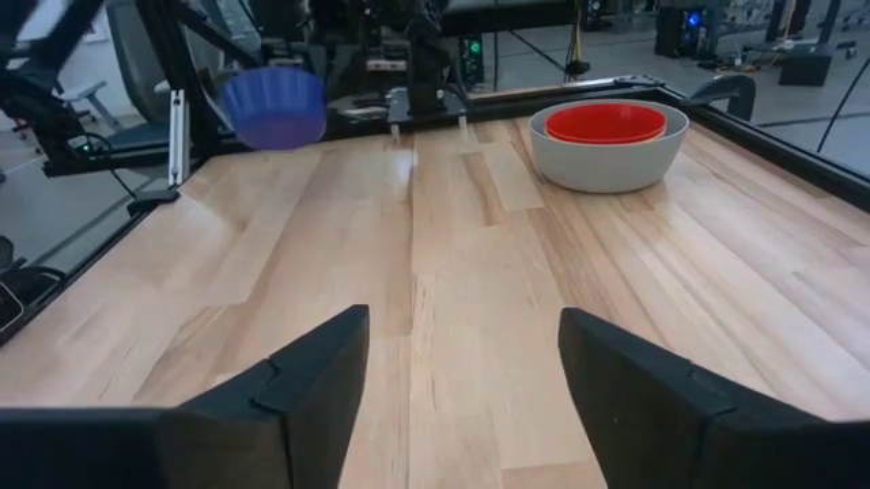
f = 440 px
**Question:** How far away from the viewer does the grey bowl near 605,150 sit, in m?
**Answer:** Around 0.416 metres

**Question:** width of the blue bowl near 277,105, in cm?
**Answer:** Around 10.2 centimetres

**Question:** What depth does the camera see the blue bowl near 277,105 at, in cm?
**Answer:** Around 44.1 centimetres

